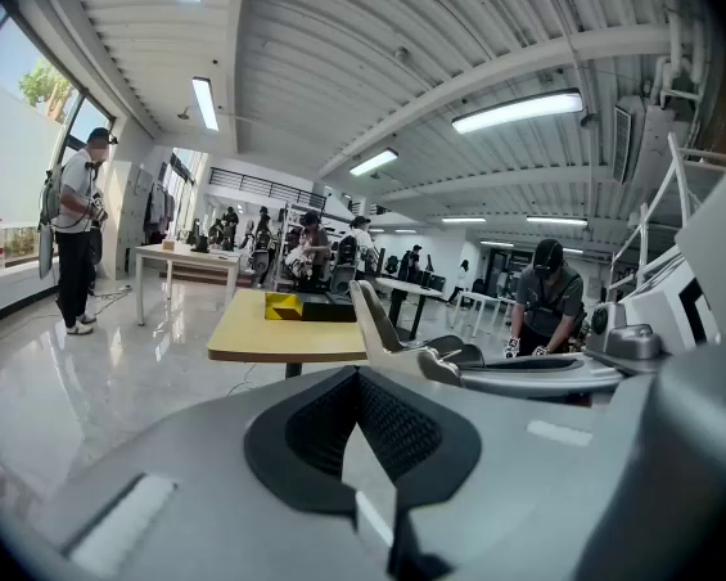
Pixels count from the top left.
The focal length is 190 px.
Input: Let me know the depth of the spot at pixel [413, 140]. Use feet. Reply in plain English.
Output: Its depth is about 13.4 ft.
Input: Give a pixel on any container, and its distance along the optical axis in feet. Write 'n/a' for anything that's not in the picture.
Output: [307, 307], 4.2 ft
